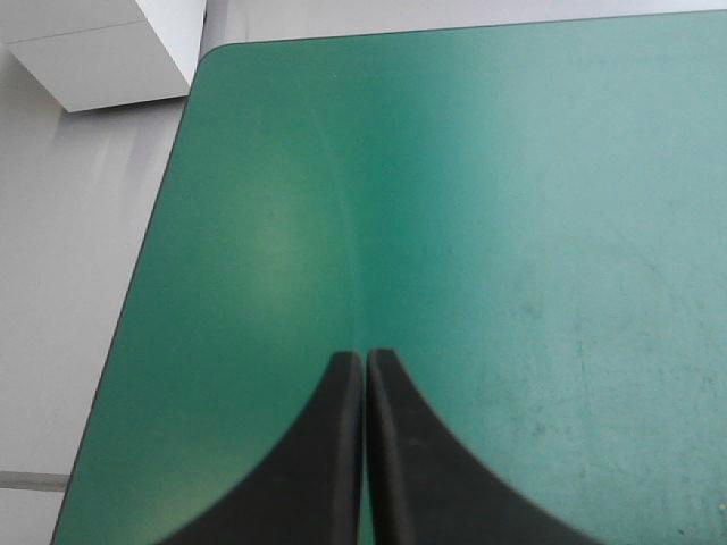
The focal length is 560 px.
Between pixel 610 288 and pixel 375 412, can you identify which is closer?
pixel 375 412

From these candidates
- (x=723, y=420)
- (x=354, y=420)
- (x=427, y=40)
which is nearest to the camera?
(x=354, y=420)

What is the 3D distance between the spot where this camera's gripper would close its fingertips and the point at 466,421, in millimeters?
276

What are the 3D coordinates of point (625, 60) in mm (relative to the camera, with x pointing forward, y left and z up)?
(487, -228, 158)

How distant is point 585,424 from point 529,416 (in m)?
0.034

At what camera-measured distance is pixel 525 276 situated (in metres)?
0.411

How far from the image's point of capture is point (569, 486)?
0.346 metres

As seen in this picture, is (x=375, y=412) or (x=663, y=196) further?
(x=663, y=196)

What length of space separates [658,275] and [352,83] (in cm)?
30.5

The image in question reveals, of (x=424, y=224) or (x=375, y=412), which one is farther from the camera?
(x=424, y=224)

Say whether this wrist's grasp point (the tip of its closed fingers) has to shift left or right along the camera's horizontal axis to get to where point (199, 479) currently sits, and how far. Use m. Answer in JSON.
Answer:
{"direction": "left", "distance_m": 0.110}

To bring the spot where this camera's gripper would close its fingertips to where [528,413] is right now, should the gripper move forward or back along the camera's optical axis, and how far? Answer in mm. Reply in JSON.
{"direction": "forward", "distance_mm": 248}

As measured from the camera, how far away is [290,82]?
1.771 feet

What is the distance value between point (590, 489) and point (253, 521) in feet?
1.117

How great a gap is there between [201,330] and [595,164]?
0.334 m

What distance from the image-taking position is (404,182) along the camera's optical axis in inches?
18.36

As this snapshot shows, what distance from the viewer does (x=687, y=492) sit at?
0.333 m

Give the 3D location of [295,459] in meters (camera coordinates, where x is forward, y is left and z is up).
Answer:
(0.077, 0.009, -0.029)

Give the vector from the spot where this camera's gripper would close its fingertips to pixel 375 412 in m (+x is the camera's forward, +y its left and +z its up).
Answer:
(-0.027, -0.001, 0.004)

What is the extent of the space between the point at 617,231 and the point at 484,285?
0.105m

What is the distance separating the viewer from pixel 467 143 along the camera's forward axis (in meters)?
0.473

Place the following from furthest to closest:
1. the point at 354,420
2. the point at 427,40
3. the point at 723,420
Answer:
the point at 427,40
the point at 723,420
the point at 354,420

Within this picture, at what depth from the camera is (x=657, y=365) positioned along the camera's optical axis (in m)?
0.368

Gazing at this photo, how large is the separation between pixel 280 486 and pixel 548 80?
486mm

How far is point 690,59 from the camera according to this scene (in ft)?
1.559

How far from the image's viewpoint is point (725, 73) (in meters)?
0.462

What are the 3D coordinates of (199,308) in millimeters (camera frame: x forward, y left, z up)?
(444, 126, -50)
